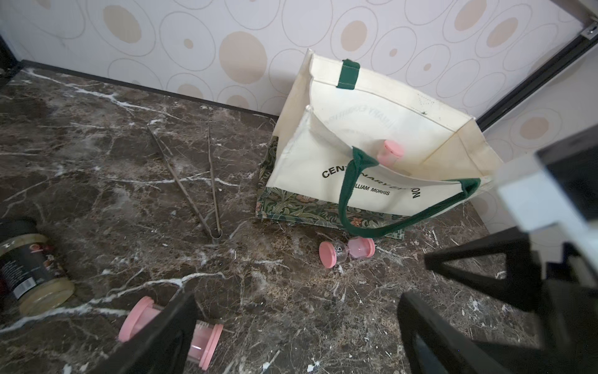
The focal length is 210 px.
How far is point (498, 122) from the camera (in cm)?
66.4
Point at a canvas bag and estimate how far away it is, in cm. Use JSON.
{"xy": [325, 182], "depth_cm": 32.4}
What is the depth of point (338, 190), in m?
0.34
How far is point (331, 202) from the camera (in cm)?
35.1
